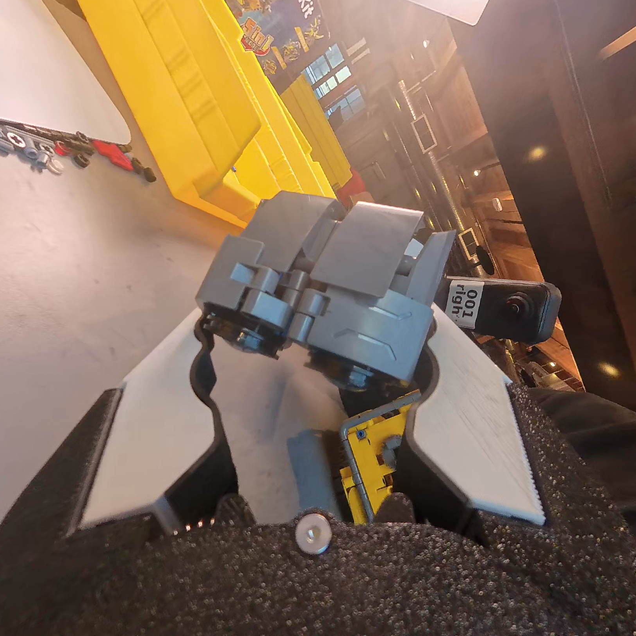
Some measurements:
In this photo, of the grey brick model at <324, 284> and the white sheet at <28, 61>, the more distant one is the white sheet.
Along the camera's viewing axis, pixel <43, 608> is 4.5 cm out.
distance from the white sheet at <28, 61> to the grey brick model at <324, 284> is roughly 25.0 cm
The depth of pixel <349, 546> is 4.9 cm.
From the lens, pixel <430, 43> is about 453.9 cm away.
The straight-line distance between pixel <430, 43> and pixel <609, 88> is 257.9 cm.
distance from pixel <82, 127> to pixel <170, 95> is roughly 8.8 cm
